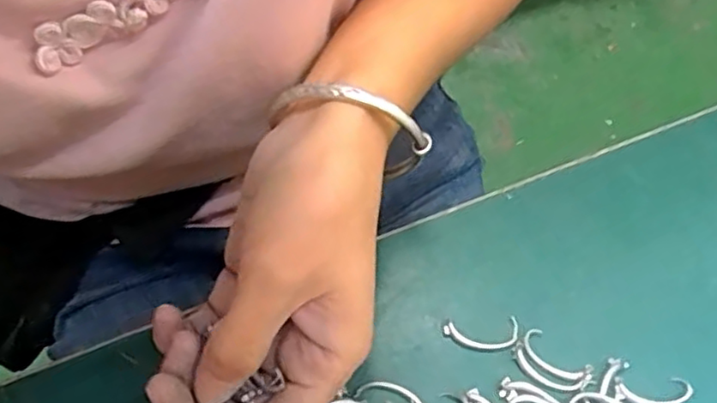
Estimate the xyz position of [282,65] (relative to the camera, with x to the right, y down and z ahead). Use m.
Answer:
(-0.030, -0.054, 0.262)

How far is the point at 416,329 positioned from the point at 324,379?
6.9 centimetres

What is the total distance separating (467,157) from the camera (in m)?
0.442

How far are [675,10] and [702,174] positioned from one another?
3.585 ft

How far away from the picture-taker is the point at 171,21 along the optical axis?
0.243m

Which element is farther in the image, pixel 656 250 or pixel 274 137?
pixel 656 250

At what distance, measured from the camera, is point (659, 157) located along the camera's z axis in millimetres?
309

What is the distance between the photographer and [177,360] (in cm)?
21.9

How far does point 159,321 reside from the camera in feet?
0.729

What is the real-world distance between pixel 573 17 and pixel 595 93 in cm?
17.6

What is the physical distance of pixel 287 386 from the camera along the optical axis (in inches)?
8.72

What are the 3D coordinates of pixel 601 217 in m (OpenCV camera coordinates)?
(0.112, 0.007, 0.298)

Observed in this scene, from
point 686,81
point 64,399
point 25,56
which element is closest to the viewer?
point 25,56

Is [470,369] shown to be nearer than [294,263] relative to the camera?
No

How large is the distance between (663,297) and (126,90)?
0.788ft

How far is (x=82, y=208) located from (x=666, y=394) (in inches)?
12.61

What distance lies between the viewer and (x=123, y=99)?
0.255 meters

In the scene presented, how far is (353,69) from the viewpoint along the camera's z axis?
25.8 centimetres

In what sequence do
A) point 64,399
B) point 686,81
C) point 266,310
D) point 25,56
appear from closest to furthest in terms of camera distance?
point 266,310
point 25,56
point 64,399
point 686,81

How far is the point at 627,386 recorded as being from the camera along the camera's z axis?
26.4 cm

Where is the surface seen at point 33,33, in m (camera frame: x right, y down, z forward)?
(-0.113, -0.058, 0.229)

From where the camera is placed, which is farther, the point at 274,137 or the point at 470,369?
the point at 470,369

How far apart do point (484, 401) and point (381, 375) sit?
1.70 inches
